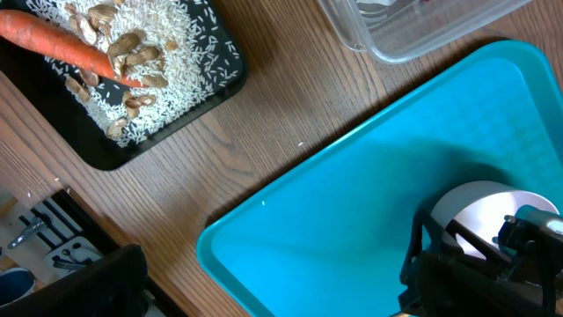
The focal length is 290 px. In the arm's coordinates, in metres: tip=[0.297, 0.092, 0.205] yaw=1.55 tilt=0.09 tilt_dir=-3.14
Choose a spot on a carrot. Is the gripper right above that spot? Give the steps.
Carrot: at (30, 32)
Going straight down, the gripper lands at: (282, 118)
Error right in the image: about -0.220 m
Error up in the image: about 0.079 m
Image right, in the arm's axes = (cos(yaw), sin(yaw)) = (cos(1.55), sin(1.55)) = (0.021, 1.000)
Image up, in the arm's axes = (-sin(yaw), cos(yaw)) = (-1.000, 0.021)
Move = error right * image right + error up * image up = -0.220 * (0.021, 1.000) + 0.079 * (-1.000, 0.021) = (-0.084, -0.218) m
Target = tip + move = (0.297, 0.092) + (-0.084, -0.218) = (0.213, -0.126) m
Distance to move = sqrt((-0.084)^2 + (-0.218)^2) = 0.234 m
Lined up (within 0.02 m)? 0.234 >= 0.02, so no
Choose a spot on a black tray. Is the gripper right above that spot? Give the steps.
Black tray: at (24, 66)
Going straight down, the gripper lands at: (282, 118)
Error right in the image: about -0.250 m
Error up in the image: about 0.050 m
Image right, in the arm's axes = (cos(yaw), sin(yaw)) = (cos(1.55), sin(1.55)) = (0.021, 1.000)
Image up, in the arm's axes = (-sin(yaw), cos(yaw)) = (-1.000, 0.021)
Move = error right * image right + error up * image up = -0.250 * (0.021, 1.000) + 0.050 * (-1.000, 0.021) = (-0.055, -0.249) m
Target = tip + move = (0.297, 0.092) + (-0.055, -0.249) = (0.242, -0.157) m
Distance to move = sqrt((-0.055)^2 + (-0.249)^2) = 0.255 m
Lined up (within 0.02 m)? 0.255 >= 0.02, so no
